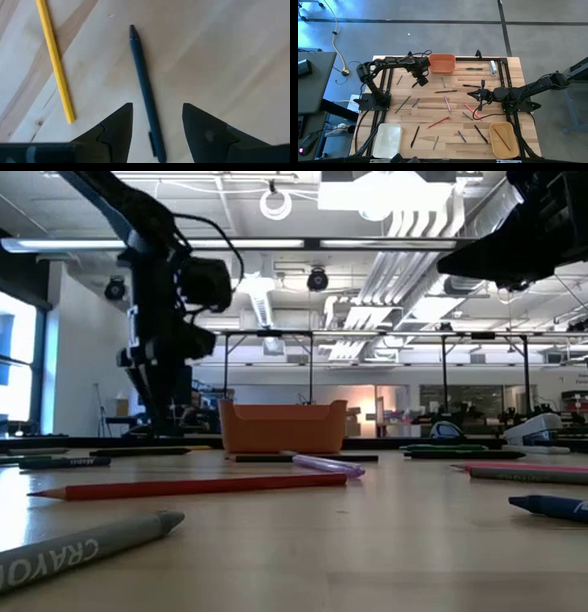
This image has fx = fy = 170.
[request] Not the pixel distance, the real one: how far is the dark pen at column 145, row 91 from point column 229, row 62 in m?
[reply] 0.078
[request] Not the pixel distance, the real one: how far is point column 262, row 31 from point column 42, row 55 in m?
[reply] 0.194
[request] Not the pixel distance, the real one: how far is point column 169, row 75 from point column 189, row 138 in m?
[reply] 0.069
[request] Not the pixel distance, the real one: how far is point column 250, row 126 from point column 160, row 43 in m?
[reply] 0.115
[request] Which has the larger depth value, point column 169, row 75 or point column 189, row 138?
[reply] point column 169, row 75
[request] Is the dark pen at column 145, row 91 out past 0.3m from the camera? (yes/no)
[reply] no
